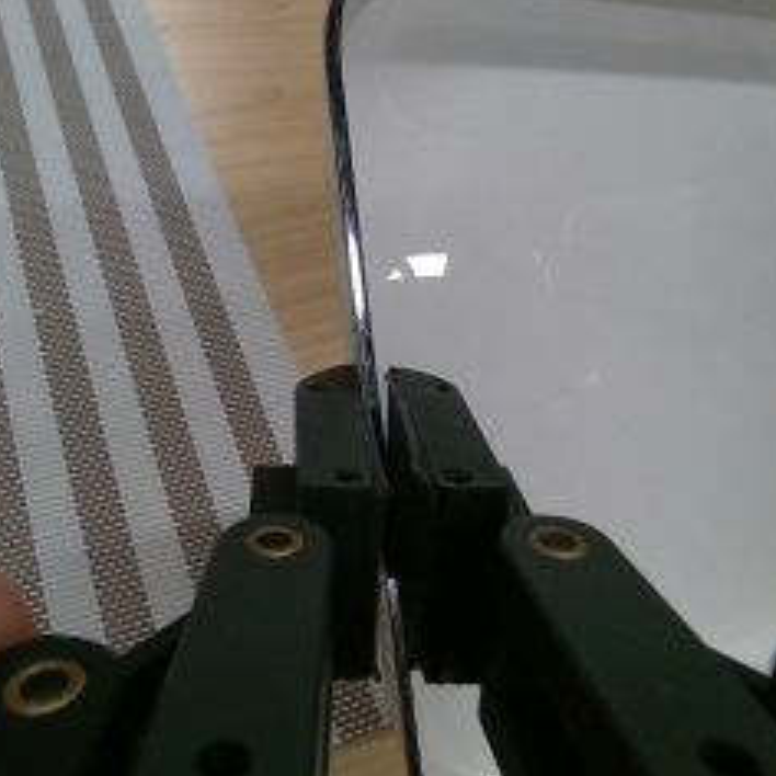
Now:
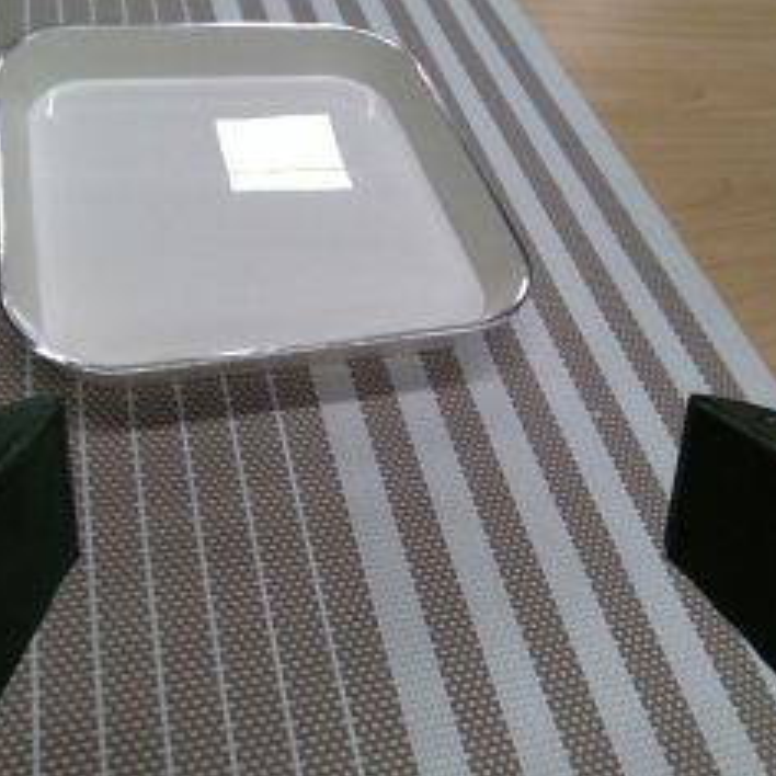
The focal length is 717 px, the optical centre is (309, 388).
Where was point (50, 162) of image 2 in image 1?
out of view
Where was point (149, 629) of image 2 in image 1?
out of view
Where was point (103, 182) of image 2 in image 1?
out of view
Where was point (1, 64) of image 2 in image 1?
out of view
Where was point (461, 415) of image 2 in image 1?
out of view
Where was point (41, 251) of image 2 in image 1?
out of view
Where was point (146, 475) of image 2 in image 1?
out of view
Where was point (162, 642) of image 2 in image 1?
out of view
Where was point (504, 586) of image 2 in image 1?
out of view
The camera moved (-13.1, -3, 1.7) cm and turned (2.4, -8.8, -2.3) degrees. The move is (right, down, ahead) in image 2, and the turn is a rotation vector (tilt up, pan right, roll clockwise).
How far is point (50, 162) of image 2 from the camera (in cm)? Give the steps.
Same point in image 1: out of view, so can't triangulate
Estimated depth ≈ 23.3 cm
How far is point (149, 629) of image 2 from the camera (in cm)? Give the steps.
Same point in image 1: out of view, so can't triangulate
Estimated depth ≈ 15.7 cm
